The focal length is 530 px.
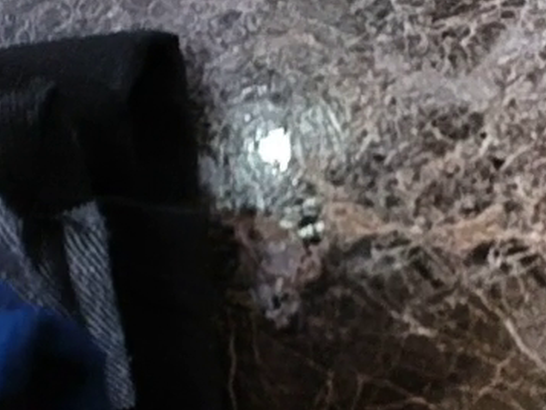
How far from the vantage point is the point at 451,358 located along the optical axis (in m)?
0.083

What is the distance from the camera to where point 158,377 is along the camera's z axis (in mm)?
88

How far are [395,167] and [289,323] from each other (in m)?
0.033

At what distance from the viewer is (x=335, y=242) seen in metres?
0.089

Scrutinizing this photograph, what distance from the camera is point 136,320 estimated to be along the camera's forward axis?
87 millimetres

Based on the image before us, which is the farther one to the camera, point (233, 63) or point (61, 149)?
point (233, 63)

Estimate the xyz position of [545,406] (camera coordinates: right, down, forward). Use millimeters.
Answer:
(47, 33, 77)

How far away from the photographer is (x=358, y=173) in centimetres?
8.8

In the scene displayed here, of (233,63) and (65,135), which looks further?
(233,63)

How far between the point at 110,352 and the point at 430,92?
0.069m

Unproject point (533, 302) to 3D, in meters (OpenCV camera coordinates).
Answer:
(0.043, 0.015, 0.078)

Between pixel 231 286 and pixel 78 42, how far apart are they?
0.055 m

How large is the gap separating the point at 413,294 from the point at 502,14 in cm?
4.9

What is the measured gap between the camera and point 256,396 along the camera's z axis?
0.313ft

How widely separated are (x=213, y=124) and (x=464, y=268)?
51 mm

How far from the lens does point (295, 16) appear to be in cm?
9.0

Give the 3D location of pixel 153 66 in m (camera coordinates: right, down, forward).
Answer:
(-0.021, -0.025, 0.089)

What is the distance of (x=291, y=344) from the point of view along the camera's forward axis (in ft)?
0.304

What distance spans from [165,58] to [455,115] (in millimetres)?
50

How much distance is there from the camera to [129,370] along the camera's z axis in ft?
0.286
